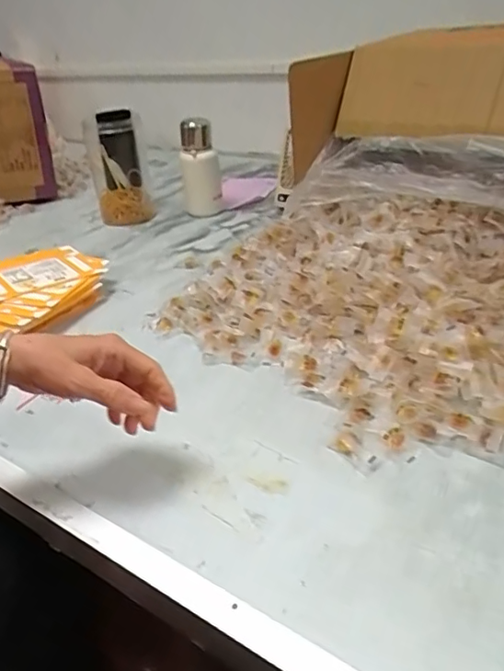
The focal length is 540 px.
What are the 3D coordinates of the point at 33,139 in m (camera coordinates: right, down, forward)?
(-0.468, -0.421, 1.156)

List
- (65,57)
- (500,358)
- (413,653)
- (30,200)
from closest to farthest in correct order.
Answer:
(413,653) < (500,358) < (30,200) < (65,57)

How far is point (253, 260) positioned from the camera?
817 millimetres

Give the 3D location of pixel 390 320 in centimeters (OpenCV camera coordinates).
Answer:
(15.7, -1.7, 61.1)

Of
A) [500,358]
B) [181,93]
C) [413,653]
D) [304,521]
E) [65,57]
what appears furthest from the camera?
[65,57]

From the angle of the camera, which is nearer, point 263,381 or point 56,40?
point 263,381

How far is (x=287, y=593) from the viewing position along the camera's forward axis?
0.389 m

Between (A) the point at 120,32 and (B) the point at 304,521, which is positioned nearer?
(B) the point at 304,521

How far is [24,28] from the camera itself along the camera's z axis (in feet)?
5.250

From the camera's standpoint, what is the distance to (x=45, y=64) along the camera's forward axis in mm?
1686

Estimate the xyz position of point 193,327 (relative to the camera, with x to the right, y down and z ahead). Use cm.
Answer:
(-7.5, -1.0, 69.5)

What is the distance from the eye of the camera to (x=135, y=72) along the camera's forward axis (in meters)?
1.562

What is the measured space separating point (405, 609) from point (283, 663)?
0.091 metres

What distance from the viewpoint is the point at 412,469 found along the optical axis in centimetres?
48.0

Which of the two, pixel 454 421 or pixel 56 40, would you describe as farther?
pixel 56 40

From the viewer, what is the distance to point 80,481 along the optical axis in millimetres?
500

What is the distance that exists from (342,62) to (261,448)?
64.0cm

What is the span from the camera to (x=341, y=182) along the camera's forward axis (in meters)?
0.823

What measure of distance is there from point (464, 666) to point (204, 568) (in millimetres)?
188

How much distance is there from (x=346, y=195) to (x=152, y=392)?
1.705 feet

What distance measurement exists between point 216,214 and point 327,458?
680mm

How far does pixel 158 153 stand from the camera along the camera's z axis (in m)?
1.508

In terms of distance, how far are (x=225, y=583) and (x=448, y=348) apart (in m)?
0.322
